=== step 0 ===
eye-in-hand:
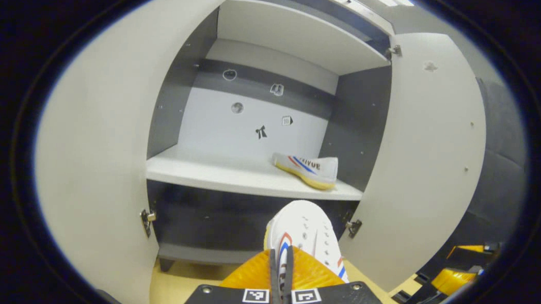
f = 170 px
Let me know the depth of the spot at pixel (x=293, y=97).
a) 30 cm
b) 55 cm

b

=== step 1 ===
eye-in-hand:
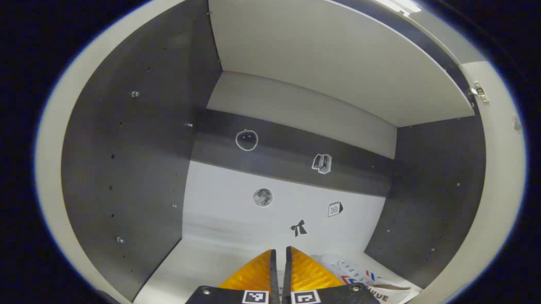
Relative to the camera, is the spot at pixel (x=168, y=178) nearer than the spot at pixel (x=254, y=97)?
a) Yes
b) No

a

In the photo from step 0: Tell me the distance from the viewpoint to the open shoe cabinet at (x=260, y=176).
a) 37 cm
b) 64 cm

a

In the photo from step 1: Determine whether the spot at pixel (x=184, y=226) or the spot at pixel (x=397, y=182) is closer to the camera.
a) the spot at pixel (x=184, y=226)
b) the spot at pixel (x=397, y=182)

a

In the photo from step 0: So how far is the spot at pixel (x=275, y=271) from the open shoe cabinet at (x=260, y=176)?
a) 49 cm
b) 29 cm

b

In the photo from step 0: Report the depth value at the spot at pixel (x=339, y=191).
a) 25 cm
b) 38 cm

b

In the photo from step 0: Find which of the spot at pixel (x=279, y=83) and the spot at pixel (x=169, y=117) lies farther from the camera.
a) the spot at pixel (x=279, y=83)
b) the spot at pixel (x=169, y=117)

a

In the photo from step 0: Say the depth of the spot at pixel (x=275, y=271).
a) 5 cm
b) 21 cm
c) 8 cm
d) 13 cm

c

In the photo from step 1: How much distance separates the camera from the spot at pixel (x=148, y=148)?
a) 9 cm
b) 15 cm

b

